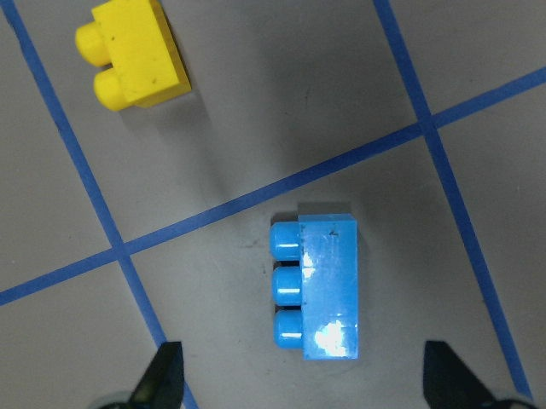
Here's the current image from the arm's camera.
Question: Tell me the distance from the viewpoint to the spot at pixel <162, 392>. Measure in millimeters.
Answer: 120

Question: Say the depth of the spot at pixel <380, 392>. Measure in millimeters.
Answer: 299

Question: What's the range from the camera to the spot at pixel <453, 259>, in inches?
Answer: 11.2

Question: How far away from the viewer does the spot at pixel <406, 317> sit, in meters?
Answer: 0.291

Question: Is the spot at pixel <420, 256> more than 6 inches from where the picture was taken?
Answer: Yes.

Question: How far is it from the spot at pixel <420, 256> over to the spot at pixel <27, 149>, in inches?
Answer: 11.6

